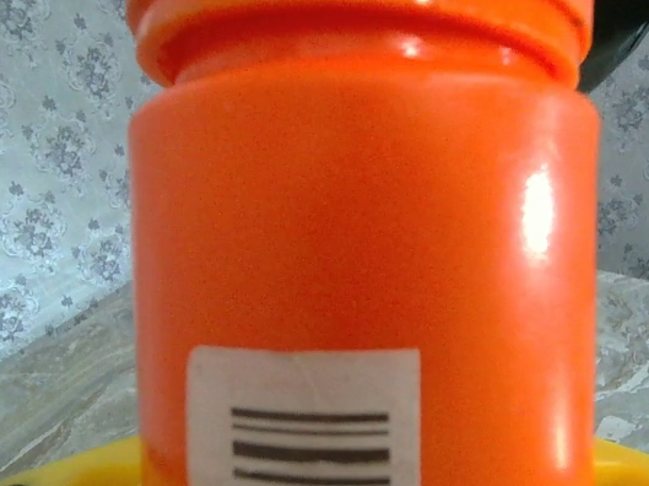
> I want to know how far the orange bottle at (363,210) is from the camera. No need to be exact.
4 cm
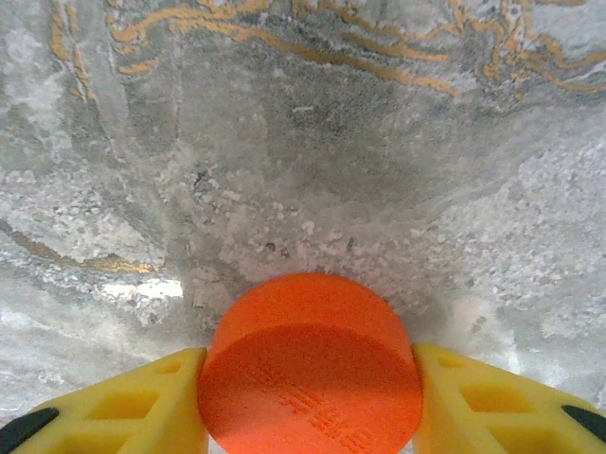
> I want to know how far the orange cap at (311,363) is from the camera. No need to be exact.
8 cm
